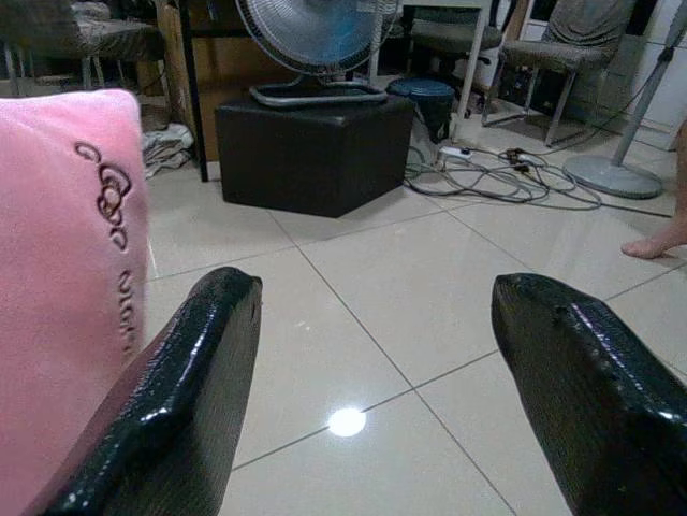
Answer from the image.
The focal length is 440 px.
farther of the point at (x=429, y=466) and the point at (x=339, y=42)	the point at (x=339, y=42)
the point at (x=308, y=490) distance from lens	65 cm
which nearer the point at (x=487, y=243) or the point at (x=191, y=138)	the point at (x=487, y=243)
